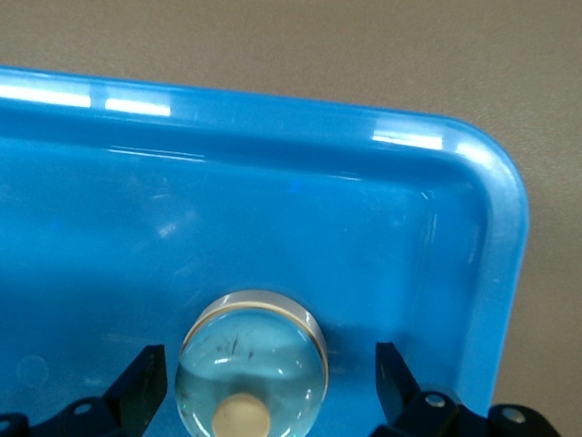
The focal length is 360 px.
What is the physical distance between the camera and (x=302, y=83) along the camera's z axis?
0.147 meters

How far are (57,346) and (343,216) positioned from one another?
14.5 centimetres

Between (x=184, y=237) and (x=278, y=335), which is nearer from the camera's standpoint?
(x=278, y=335)

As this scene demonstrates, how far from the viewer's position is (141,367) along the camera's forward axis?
129 millimetres

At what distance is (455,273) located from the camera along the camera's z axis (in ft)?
0.438

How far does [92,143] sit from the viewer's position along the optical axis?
14.8 centimetres

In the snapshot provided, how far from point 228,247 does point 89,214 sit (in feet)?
0.206

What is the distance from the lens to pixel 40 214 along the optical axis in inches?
6.17

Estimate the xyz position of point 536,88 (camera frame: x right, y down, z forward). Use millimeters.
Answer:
(99, -52, 142)

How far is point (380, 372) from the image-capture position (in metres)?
0.137

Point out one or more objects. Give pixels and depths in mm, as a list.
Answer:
- silver dome bell (252, 367): 126 mm

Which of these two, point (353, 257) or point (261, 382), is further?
point (353, 257)

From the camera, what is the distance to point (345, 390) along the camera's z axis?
0.162 meters

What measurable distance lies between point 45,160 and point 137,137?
5.1cm

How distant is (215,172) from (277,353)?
7.6 centimetres

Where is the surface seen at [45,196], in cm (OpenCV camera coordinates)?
(-10.7, -0.9, 15.5)

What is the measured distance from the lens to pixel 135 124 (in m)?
0.122
